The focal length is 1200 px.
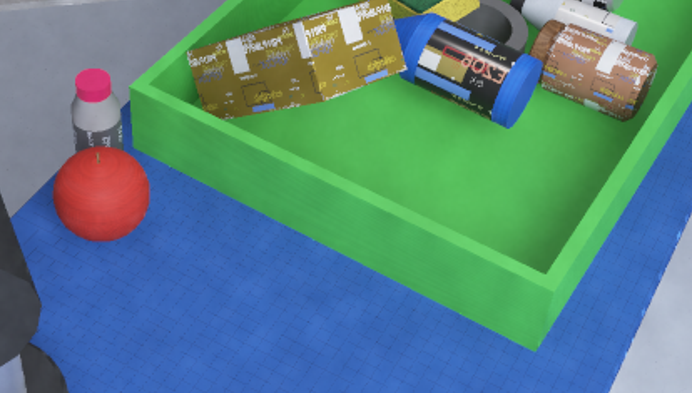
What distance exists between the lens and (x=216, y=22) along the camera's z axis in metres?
1.10

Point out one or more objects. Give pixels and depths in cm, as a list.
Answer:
- box (298, 61): 97.5 cm
- jar (594, 69): 111.9 cm
- bottle (467, 67): 105.9 cm

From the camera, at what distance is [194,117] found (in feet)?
3.33

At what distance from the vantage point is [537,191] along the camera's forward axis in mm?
1085

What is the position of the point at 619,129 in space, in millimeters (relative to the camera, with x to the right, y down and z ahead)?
(254, -63, 1149)

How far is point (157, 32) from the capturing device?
2.17m

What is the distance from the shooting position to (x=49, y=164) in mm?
1920

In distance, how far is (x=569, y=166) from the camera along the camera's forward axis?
1.11 meters

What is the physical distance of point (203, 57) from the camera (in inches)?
41.52

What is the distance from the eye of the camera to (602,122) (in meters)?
1.15
